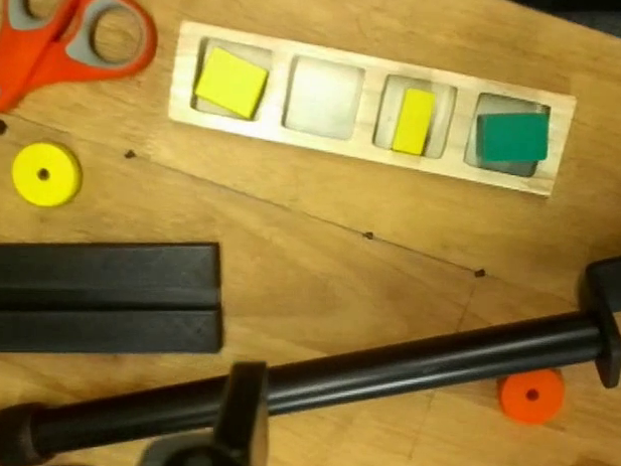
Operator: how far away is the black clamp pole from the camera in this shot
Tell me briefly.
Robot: About 401 mm.
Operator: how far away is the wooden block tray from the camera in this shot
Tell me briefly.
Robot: About 406 mm.
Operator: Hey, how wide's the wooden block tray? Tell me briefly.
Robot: Something like 53 mm.
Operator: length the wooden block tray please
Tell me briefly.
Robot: 214 mm.
